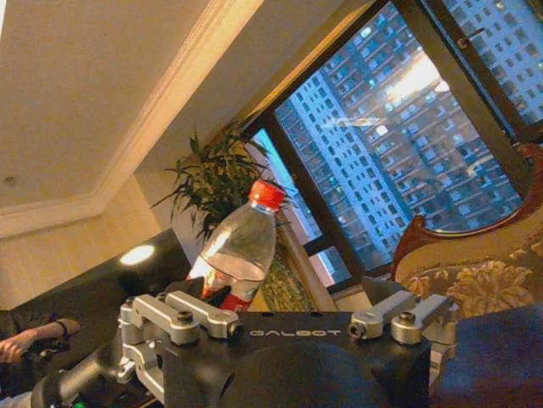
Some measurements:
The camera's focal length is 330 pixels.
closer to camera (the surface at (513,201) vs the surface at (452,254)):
surface at (452,254)
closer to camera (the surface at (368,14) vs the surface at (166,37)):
surface at (166,37)
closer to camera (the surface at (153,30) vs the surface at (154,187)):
surface at (153,30)
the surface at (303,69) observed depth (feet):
8.6
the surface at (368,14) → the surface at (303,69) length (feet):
1.9
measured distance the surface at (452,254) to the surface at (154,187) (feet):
7.4
